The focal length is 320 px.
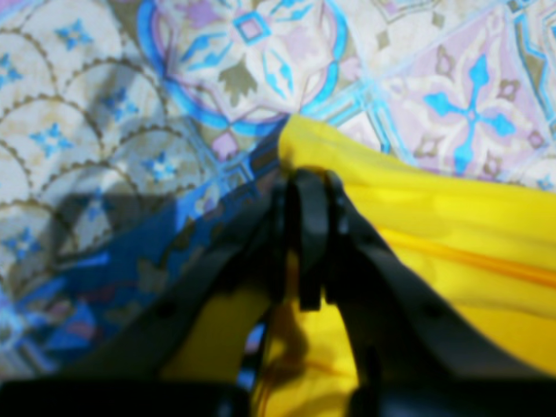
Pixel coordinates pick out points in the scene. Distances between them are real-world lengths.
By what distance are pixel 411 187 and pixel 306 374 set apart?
100 mm

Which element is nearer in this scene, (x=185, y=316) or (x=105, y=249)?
(x=185, y=316)

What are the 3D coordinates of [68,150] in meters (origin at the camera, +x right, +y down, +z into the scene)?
(-0.083, -0.023, 0.132)

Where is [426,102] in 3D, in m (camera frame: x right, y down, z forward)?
(0.077, -0.055, 0.158)

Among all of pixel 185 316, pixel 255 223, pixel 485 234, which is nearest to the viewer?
pixel 185 316

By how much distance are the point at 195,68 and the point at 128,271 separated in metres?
0.091

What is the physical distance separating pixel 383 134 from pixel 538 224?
100 mm

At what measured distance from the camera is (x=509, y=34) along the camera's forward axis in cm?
16.5

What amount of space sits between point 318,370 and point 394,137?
11.8 centimetres

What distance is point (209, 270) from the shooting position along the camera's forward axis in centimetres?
7.7

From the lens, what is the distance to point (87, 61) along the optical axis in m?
0.132

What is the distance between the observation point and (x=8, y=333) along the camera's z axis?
0.131 metres

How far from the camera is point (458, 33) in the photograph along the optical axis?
6.28 inches

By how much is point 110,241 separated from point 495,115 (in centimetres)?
20.3

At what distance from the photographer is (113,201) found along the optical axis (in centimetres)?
13.5

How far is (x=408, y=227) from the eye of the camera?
5.83 inches

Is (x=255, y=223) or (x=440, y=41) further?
(x=440, y=41)

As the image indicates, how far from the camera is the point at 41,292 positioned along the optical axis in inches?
5.21

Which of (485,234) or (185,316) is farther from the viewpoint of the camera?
(485,234)

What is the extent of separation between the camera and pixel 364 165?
0.142m

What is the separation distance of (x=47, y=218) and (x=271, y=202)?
9.3cm

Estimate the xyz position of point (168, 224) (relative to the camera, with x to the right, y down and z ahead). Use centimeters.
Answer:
(-4.6, 0.7, 13.9)

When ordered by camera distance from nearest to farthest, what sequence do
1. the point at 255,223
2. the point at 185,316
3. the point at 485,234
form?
the point at 185,316
the point at 255,223
the point at 485,234
